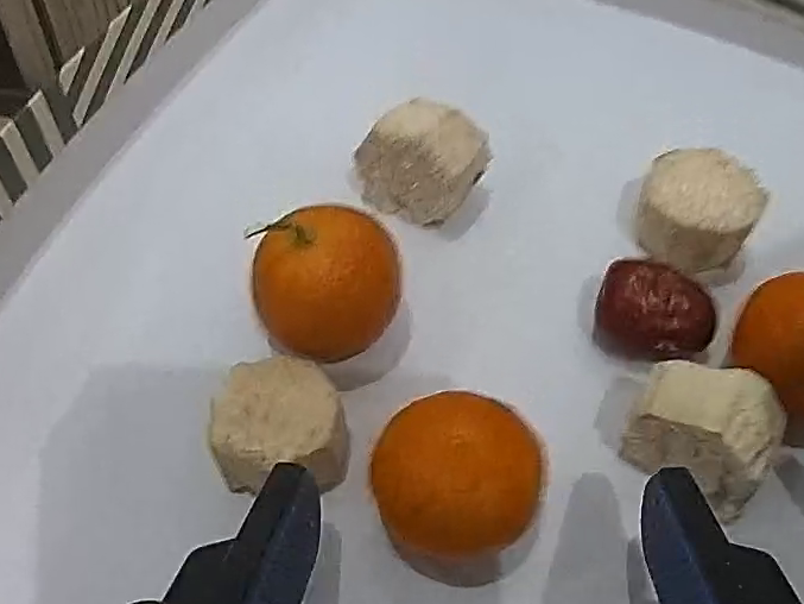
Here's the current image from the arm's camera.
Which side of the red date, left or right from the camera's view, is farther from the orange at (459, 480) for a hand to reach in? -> right
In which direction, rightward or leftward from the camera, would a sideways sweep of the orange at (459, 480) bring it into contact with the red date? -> rightward
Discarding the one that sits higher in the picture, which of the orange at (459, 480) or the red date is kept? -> the orange
